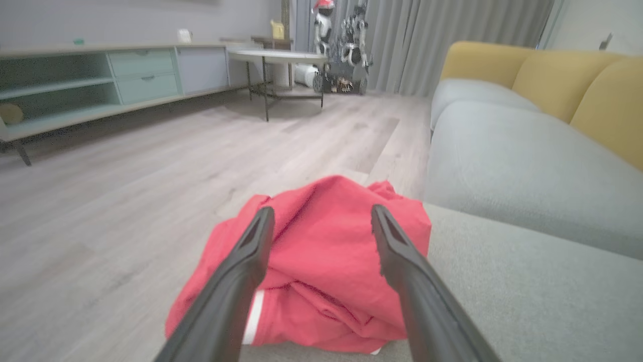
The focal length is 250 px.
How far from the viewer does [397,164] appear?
141.4cm

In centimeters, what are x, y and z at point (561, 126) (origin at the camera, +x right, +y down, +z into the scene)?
(98.3, -26.8, 96.6)

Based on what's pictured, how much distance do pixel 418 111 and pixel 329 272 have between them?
276.4cm

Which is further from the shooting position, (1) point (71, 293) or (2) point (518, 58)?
(2) point (518, 58)

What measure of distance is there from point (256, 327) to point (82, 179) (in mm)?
1361

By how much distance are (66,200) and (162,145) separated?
590mm

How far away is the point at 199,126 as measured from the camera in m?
1.716

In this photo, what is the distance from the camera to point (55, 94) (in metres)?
1.347

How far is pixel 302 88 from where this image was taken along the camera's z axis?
10.518 ft

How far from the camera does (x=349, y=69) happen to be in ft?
10.138

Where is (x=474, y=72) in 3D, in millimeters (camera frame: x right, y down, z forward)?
(1476, -1157, 2328)

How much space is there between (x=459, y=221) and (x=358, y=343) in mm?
249

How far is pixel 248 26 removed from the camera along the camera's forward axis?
105.58 inches

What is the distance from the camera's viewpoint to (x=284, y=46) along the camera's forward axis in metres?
2.748

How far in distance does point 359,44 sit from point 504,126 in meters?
2.634

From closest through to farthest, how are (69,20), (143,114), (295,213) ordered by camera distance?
(295,213), (69,20), (143,114)

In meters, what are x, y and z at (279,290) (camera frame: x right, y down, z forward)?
(-0.036, 0.083, 0.206)

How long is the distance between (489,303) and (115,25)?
2400 millimetres

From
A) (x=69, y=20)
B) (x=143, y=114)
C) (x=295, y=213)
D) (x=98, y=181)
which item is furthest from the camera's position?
(x=143, y=114)

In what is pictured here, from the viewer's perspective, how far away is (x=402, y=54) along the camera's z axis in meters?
3.243

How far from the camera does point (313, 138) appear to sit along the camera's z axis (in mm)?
1673

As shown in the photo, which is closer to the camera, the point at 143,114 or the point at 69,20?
the point at 69,20
